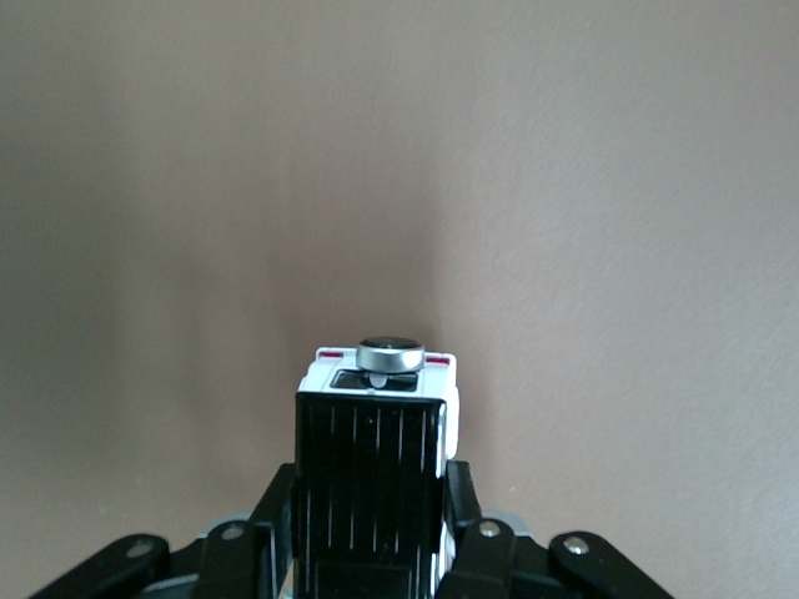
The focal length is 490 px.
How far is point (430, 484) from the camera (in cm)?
13.5
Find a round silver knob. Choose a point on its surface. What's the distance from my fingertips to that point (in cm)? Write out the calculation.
Where the fingertips would meet: pixel (373, 487), depth: about 16.4 cm
Round silver knob: pixel (381, 355), depth: about 14.3 cm
Ahead = object depth - fingertip depth = 14.3 - 16.4 = -2.1 cm
Right of the fingertips: about 0.4 cm
Down from the fingertips: about -4.7 cm
Distance = sqrt(ahead^2 + right^2 + down^2) = sqrt((-2.1)^2 + 0.4^2 + (-4.7)^2) = 5.2 cm
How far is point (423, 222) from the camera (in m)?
0.196
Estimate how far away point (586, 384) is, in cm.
19.9
